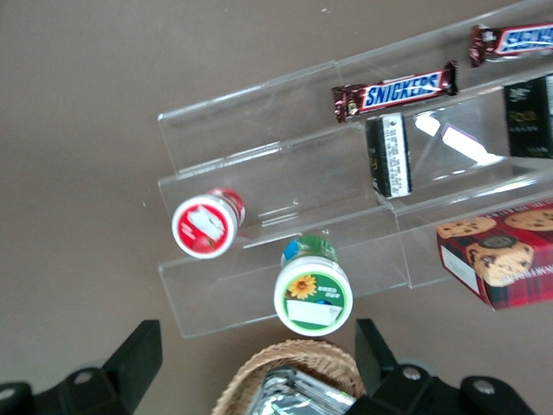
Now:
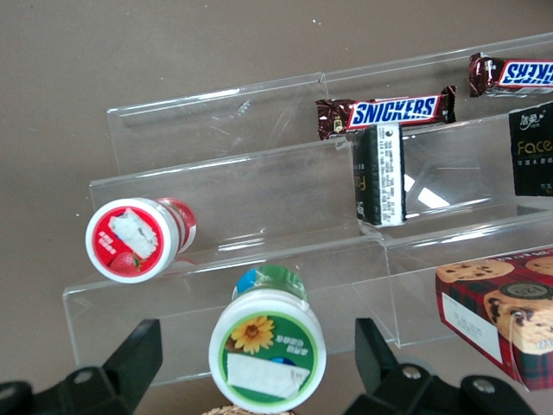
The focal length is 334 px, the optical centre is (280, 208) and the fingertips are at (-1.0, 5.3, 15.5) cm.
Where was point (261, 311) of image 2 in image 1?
[306, 272]
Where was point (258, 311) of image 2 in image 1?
[304, 272]
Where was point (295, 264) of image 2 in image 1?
[326, 231]
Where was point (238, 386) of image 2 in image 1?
[296, 320]
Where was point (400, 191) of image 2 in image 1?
[405, 168]
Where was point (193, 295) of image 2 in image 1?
[251, 261]
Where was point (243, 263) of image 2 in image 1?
[286, 235]
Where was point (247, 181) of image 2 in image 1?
[281, 168]
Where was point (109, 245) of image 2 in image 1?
[190, 233]
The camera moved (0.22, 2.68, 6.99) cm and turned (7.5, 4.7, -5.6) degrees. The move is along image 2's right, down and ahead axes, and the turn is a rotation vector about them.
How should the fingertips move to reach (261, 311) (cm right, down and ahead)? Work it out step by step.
Same point in image 1: (306, 272)
Lens distortion: small
With the camera's turn undone = (306, 272) rotated by (-7.5, -4.7, 5.6) degrees = (270, 319)
Parallax in x = 270 − 261 = 9 px, too small to triangulate
Estimated depth ≈ 15.0 cm
Right of the camera = (x − centre x) × depth ÷ focal length = (261 − 280) × 15.0 ÷ 334 = -0.9 cm
Down from the camera = (y − centre y) × depth ÷ focal length = (311 − 208) × 15.0 ÷ 334 = 4.6 cm
Offset = (right, down, depth) − fingertips = (-0.9, 4.6, 15.0) − (-1.0, 5.3, 15.5) = (0.1, -0.7, -0.5) cm
Between the fingers? yes
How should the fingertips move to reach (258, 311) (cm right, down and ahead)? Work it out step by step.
Same point in image 1: (304, 272)
Lens distortion: small
With the camera's turn undone = (304, 272) rotated by (-7.5, -4.7, 5.6) degrees = (268, 319)
Parallax in x = 268 − 258 = 10 px
Pixels from centre = 268 − 280 = -12 px
Depth = (focal length × move right − pixels from centre × move ahead) ÷ parallax = (334 × 0.22 − (-12) × 6.99) ÷ 10 = (73.48 − (-83.88)) ÷ 10 = 157.36 ÷ 10 = 15.7 cm
Right of the camera = (x − centre x) × depth ÷ focal length = (258 − 280) × 15.7 ÷ 334 = -1.0 cm
Down from the camera = (y − centre y) × depth ÷ focal length = (311 − 208) × 15.7 ÷ 334 = 4.8 cm
Offset = (right, down, depth) − fingertips = (-1.0, 4.8, 15.7) − (-1.0, 5.3, 15.5) = (0.0, -0.5, 0.2) cm
Between the fingers? yes
